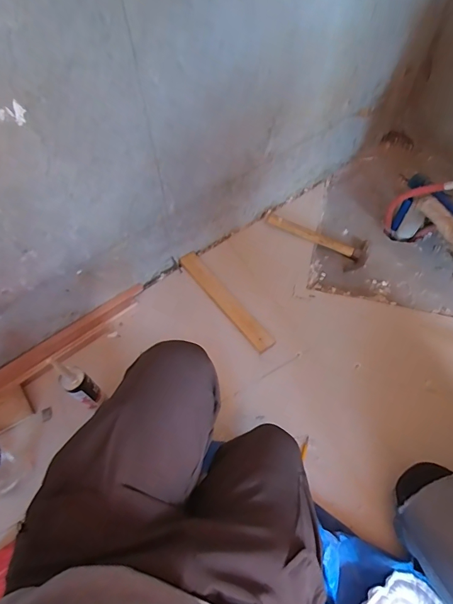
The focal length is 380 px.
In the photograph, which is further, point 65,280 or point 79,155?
point 65,280

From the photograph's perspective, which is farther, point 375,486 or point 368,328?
point 368,328

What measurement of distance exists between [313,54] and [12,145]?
675 mm

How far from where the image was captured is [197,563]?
1.390ft

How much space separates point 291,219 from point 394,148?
0.52m

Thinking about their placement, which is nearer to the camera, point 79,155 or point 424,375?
point 79,155

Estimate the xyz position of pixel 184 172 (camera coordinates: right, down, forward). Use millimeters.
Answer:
(-97, -300, 876)

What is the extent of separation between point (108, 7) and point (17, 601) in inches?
29.05

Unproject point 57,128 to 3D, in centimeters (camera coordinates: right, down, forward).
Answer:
(-28.4, -29.1, 63.8)

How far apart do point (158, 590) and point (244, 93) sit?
872 mm

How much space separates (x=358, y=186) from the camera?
49.96 inches

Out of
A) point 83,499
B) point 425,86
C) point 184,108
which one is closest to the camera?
point 83,499

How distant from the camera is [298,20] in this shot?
783 millimetres

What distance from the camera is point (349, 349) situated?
0.95 m

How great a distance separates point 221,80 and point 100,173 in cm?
30.7

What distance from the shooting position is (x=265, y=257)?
107.7 cm

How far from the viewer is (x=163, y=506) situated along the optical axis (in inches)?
18.39

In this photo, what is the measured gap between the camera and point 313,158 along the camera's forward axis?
3.743 ft

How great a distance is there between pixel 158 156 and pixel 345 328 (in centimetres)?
61.0

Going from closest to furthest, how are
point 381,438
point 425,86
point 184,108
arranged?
point 184,108 < point 381,438 < point 425,86

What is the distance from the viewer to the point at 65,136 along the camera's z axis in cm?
65.4

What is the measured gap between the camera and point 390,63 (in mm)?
1041

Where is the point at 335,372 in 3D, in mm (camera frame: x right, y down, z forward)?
(262, 171, 918)
